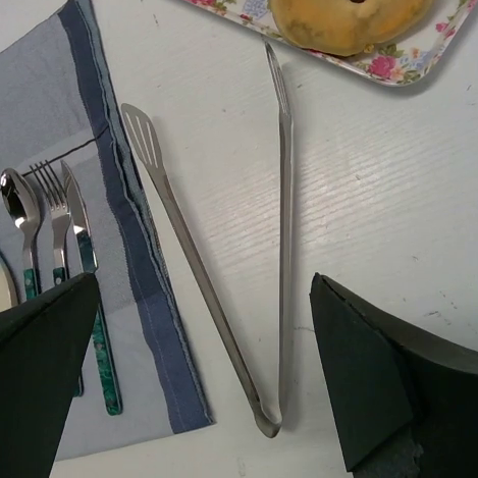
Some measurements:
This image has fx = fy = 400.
Q1. Estimate the distance between the fingertips and the floral rectangular tray at 391,66.
A1. 22.3cm

